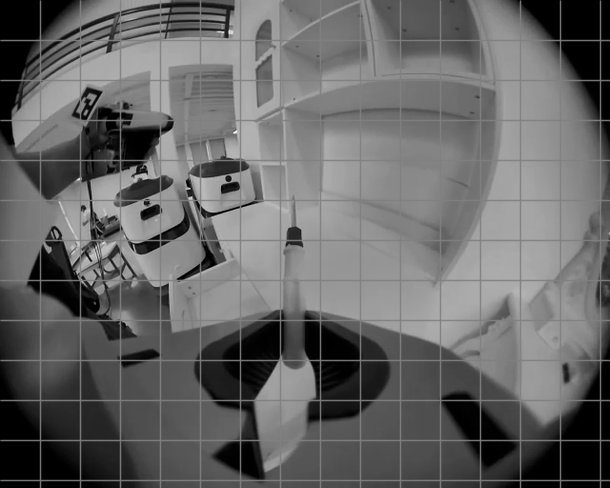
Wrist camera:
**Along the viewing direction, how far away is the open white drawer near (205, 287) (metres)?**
Approximately 0.475 m.

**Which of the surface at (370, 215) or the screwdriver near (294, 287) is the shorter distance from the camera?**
The screwdriver near (294, 287).

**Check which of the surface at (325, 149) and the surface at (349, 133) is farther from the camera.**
The surface at (325, 149).

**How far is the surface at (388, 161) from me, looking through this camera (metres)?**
Approximately 0.495 m.

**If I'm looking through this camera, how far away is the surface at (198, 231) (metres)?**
Approximately 1.388 m.

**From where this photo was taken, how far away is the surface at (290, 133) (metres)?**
Approximately 0.562 m.

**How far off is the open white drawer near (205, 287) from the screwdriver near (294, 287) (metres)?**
Approximately 0.520 m.

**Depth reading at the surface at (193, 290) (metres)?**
Approximately 0.449 m.

